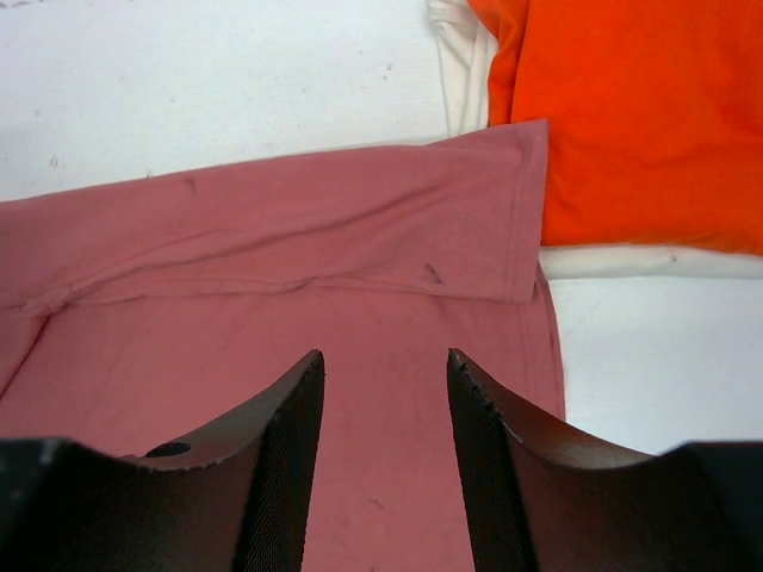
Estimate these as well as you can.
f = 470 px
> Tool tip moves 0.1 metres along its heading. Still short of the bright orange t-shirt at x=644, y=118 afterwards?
Yep
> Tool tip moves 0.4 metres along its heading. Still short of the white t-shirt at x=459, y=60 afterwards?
Nope
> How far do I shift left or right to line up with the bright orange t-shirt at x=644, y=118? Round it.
0.16 metres to the right
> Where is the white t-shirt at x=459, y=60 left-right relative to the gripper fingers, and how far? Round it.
0.05 metres to the right
